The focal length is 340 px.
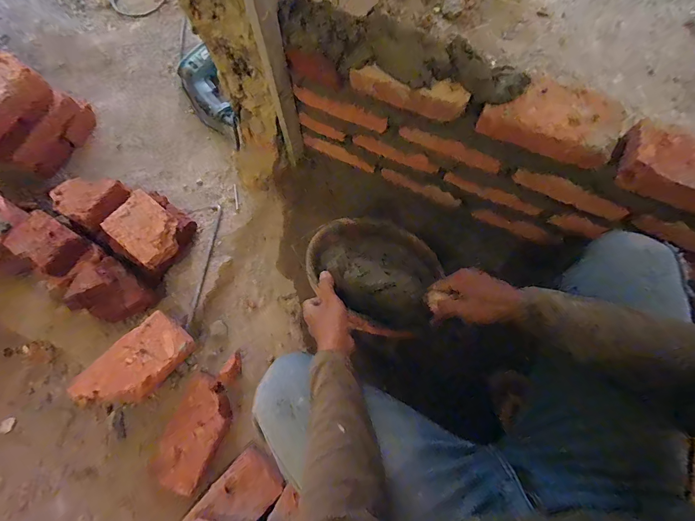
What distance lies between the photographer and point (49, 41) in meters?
0.913

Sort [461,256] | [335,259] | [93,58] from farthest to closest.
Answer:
[93,58]
[461,256]
[335,259]

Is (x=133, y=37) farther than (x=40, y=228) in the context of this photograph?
Yes

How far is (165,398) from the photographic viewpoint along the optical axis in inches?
27.51

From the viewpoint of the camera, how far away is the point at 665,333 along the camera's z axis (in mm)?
350

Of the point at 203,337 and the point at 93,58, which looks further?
the point at 93,58

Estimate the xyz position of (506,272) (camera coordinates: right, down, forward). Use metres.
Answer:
(0.365, 0.028, 0.771)

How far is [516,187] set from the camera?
61.9cm

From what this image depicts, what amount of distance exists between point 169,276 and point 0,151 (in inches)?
16.95

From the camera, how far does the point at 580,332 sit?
39.8 cm

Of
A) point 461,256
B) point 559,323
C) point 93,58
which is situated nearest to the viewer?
point 559,323

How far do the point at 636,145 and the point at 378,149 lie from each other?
0.421 meters

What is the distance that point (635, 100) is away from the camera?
0.831 m

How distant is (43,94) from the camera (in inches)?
28.78

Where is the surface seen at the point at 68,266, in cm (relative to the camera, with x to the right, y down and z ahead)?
(-54.5, 1.1, 65.8)

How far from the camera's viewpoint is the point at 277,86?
1.934 feet

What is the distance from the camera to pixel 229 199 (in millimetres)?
784

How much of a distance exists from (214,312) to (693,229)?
34.67 inches

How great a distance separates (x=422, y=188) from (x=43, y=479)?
38.04 inches

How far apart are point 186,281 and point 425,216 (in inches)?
22.03

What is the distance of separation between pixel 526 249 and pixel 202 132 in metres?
0.836

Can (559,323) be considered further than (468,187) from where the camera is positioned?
No

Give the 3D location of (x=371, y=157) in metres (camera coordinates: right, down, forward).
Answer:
(0.053, -0.226, 0.737)
